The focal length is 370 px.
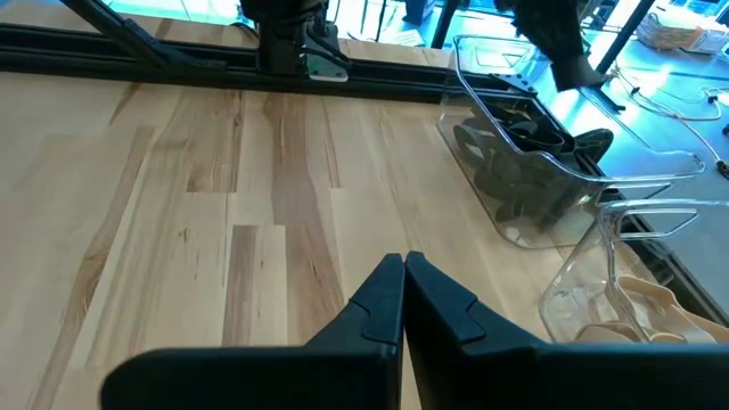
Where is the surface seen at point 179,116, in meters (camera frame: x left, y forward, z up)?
(0.211, 0.403, 0.096)

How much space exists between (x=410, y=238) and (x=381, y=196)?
0.057m

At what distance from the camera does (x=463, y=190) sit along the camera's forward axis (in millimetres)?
406

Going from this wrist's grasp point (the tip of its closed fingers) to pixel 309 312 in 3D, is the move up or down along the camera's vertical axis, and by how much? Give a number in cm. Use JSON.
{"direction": "down", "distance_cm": 6.2}

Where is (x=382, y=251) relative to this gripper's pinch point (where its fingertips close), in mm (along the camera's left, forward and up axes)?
(1, 219, -23)

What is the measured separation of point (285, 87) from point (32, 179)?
270 millimetres

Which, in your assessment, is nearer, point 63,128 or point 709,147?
point 63,128

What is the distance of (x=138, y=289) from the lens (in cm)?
26.3

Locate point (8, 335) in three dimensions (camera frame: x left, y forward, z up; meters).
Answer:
(0.225, 0.228, -0.081)

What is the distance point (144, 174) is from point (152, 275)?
0.111 meters

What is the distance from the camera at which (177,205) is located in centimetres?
32.0

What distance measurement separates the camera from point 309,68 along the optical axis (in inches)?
18.64

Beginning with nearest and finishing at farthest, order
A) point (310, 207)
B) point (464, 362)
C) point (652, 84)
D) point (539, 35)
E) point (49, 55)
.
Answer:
point (464, 362), point (539, 35), point (310, 207), point (49, 55), point (652, 84)

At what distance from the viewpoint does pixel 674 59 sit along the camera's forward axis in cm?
363.5

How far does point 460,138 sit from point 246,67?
0.281 meters

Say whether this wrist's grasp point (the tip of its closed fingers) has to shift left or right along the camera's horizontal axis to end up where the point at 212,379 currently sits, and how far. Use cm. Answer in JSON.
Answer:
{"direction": "left", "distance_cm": 2.6}

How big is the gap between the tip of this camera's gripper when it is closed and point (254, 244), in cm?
22.7

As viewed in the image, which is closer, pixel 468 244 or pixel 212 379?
pixel 212 379

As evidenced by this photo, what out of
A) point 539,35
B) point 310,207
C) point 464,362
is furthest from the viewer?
point 310,207

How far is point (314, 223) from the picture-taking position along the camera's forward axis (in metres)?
0.336

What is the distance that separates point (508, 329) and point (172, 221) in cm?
31.1

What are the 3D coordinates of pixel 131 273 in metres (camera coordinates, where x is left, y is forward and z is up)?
(0.177, 0.270, -0.051)

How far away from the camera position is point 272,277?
290 mm

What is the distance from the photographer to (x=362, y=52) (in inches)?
22.22

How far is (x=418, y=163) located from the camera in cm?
42.6

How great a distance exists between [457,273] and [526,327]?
7.0 centimetres

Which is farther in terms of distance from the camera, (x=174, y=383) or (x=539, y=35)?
(x=539, y=35)
